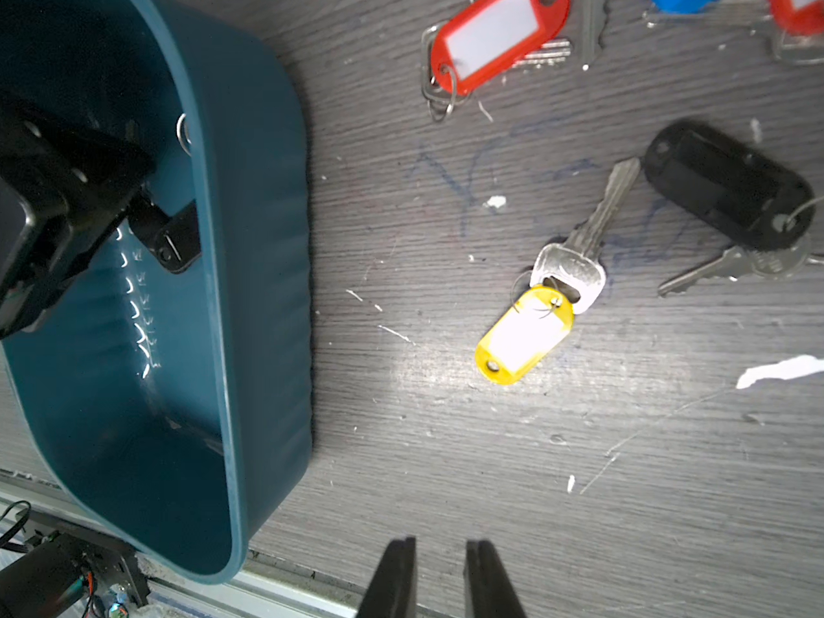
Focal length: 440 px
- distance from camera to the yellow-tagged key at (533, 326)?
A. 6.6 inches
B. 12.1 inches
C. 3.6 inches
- A.
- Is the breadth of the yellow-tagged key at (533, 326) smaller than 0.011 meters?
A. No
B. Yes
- A.
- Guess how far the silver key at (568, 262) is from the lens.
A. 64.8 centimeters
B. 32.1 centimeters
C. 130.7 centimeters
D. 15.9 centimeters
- D.
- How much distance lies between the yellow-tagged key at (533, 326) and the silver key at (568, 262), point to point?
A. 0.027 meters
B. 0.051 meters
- A.
